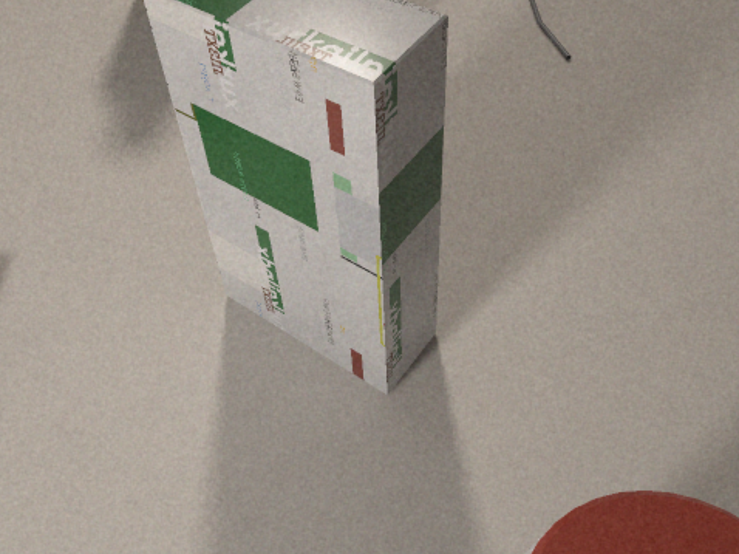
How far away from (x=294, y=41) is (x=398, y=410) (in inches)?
6.72

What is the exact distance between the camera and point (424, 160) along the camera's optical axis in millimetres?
270

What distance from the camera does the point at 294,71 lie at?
0.770 feet

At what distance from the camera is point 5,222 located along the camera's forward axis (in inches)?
16.46

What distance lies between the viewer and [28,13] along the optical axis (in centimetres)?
53.5

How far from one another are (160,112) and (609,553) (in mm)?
356

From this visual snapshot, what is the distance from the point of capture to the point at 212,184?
1.034 ft

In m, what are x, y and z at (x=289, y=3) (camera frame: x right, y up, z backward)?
(-0.024, 0.083, -0.242)

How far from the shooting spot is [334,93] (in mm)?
230

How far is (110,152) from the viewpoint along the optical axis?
1.467 feet

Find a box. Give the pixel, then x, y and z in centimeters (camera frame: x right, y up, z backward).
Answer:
(311, 146), at (-1.8, 4.1, -25.6)

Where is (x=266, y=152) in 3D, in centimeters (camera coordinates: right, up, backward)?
(-3.5, 4.2, -27.4)

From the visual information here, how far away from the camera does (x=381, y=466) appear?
13.03 inches
